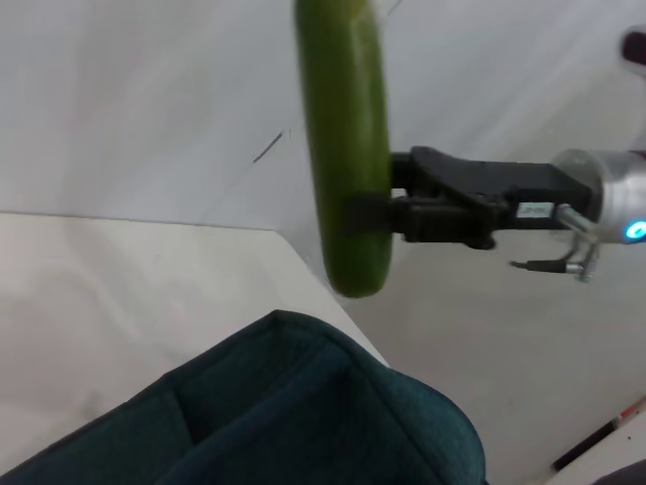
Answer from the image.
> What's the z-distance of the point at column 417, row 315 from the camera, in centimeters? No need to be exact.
About 172 cm.
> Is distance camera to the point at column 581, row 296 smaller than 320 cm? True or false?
True.
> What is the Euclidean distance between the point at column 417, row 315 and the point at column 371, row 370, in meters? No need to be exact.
About 1.49 m.
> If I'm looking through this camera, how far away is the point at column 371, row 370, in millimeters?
About 262 mm.
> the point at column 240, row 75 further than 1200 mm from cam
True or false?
False.
